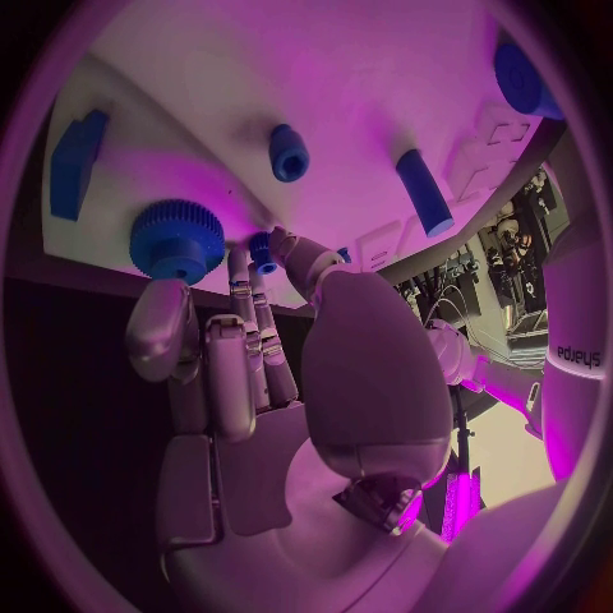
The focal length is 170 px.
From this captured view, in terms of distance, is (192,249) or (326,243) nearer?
(192,249)

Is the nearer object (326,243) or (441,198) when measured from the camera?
(441,198)

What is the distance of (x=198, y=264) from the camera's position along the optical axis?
3.58 inches

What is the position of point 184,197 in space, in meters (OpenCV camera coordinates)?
(-0.060, -0.045, 0.070)

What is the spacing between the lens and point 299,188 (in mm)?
84

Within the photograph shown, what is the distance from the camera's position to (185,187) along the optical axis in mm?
66

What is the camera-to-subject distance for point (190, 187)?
0.068 metres

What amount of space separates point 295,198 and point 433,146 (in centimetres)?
9.1

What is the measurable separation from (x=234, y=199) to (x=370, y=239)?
14.5 centimetres

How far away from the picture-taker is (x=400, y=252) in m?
0.239

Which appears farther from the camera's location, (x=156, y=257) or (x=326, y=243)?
(x=326, y=243)

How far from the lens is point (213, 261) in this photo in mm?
109

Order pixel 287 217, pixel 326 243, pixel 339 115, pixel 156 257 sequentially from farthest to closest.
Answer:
pixel 326 243 > pixel 287 217 > pixel 156 257 > pixel 339 115

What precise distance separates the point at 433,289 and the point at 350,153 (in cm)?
87.6

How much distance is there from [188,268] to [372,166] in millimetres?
117

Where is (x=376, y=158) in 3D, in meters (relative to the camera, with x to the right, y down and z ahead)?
(0.041, -0.064, 0.076)

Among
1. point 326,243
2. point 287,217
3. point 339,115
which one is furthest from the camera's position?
point 326,243

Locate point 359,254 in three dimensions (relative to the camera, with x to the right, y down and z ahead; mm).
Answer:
(74, -53, 211)

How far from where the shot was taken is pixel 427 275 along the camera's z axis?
73.9cm

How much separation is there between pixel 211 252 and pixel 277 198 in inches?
2.04

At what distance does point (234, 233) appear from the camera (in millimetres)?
112

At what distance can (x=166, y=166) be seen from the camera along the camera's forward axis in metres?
0.052

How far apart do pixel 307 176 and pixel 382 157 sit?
4.4 centimetres
